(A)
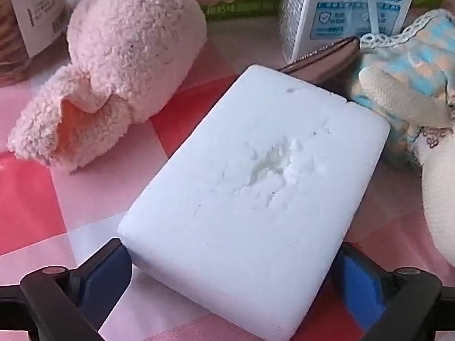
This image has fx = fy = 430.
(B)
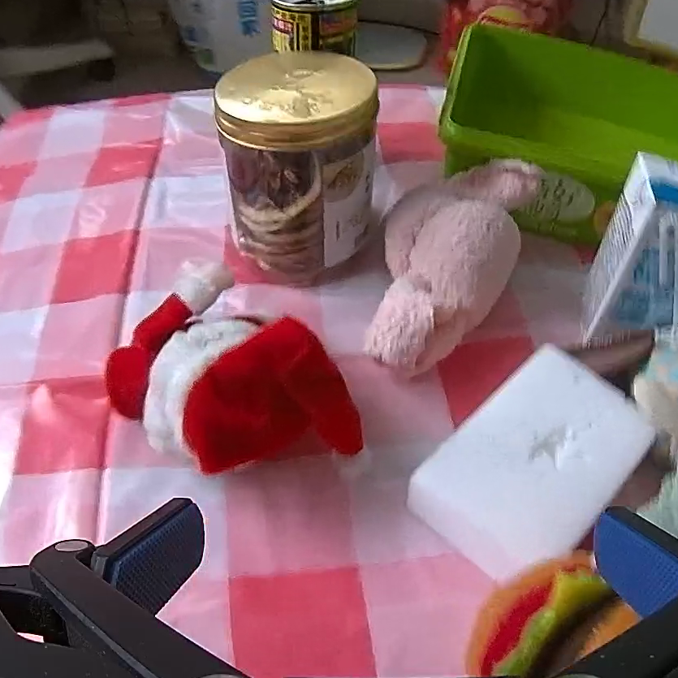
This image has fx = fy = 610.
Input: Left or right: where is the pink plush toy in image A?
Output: left
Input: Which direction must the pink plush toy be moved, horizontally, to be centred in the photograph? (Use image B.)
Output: left
